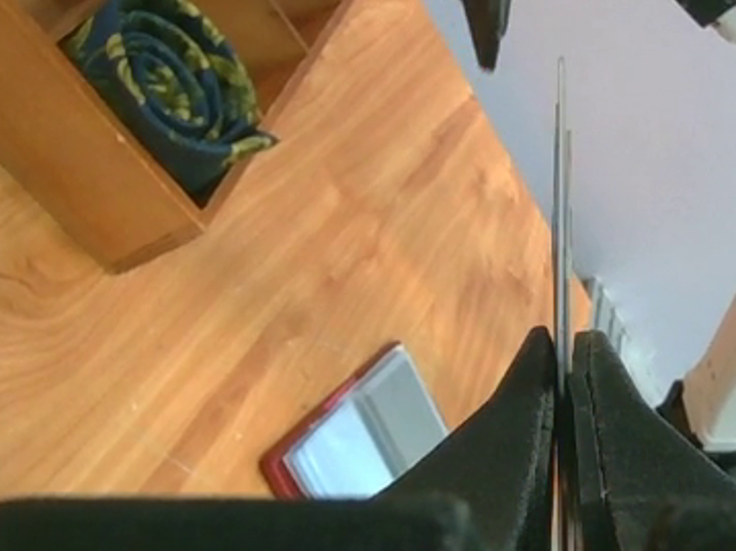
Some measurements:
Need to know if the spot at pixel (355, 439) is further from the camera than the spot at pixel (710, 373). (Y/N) N
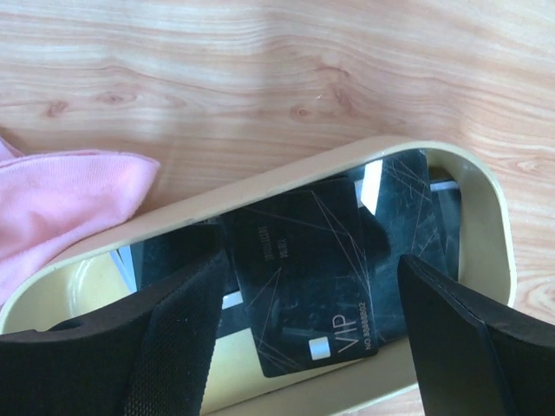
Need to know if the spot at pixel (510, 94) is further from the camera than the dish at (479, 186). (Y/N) Y
